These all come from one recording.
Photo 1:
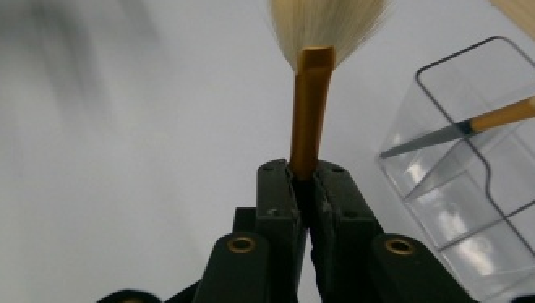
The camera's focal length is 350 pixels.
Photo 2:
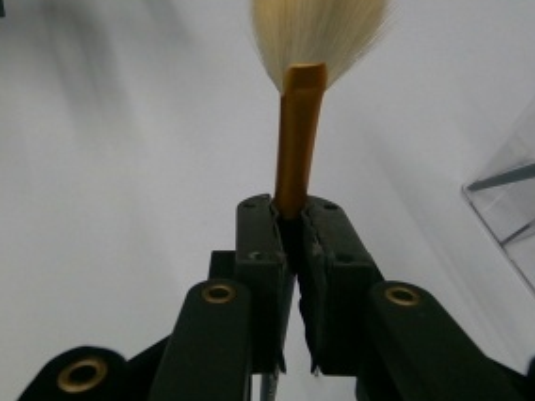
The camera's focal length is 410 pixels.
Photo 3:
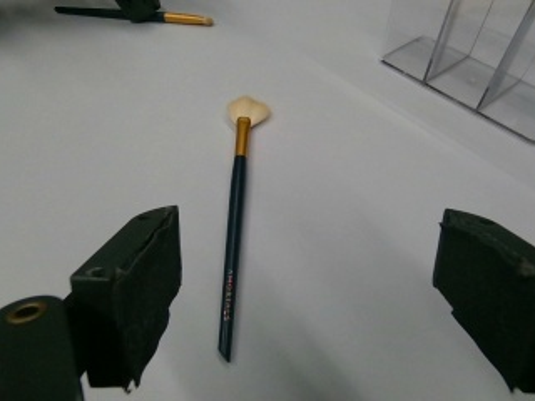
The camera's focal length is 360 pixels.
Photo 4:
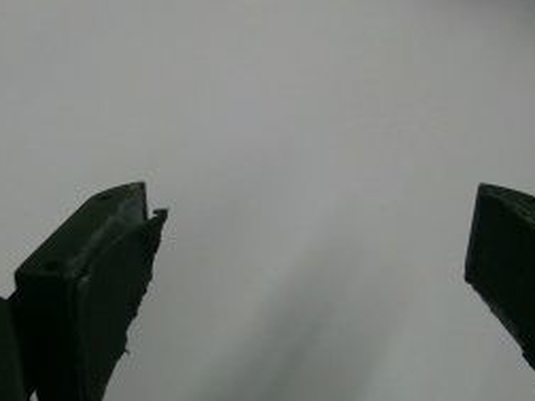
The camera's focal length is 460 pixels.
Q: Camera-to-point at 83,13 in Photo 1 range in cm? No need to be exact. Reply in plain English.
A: 36 centimeters.
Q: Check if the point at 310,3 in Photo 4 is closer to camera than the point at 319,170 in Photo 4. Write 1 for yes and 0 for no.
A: 0
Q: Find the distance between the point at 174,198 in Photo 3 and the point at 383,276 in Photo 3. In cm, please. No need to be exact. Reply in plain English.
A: ~11 centimeters
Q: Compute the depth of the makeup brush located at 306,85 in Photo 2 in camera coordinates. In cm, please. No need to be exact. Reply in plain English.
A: 8 centimeters or so.
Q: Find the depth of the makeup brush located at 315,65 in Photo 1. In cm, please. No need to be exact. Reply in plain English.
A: I'd say 8 centimeters.
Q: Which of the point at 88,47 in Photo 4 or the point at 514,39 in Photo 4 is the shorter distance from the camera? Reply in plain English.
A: The point at 88,47 in Photo 4, by the look of it.
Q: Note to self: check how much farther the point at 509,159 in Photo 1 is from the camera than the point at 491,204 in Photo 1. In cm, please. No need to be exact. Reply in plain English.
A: by 6 centimeters
